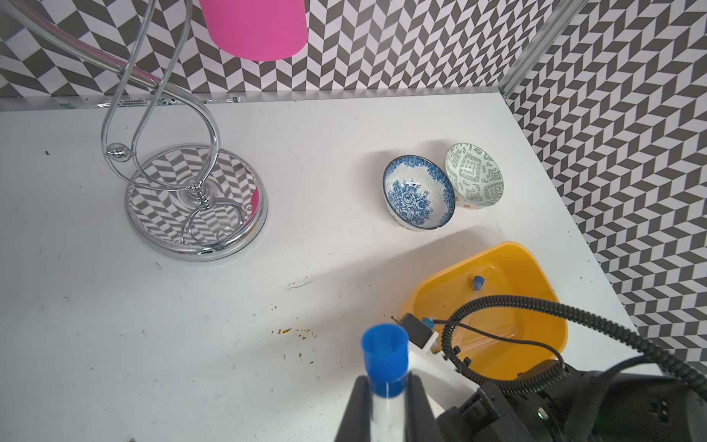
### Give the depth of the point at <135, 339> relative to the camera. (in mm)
279

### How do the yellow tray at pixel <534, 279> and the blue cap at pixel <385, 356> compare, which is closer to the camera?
blue cap

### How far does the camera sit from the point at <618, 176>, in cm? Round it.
51

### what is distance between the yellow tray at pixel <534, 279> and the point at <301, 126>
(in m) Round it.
0.44

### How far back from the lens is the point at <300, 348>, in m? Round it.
0.31

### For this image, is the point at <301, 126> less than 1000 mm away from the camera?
yep

